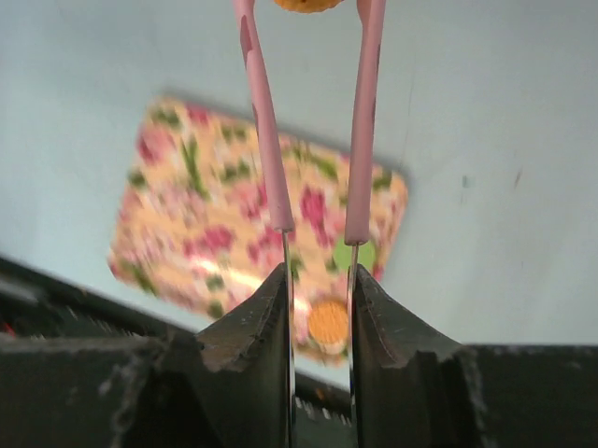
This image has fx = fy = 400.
I want the one farther from the camera, the point at 115,139 or the point at 581,44.
(1) the point at 581,44
(2) the point at 115,139

(2)

Depth of the point at 329,274 from the viewer?
(1) 234mm
(2) 425mm

(2)

Relative to the point at 431,106, how far back does the point at 115,47 sit?
(1) 158mm
(2) 16mm
(3) 35mm
(4) 74mm

(4)

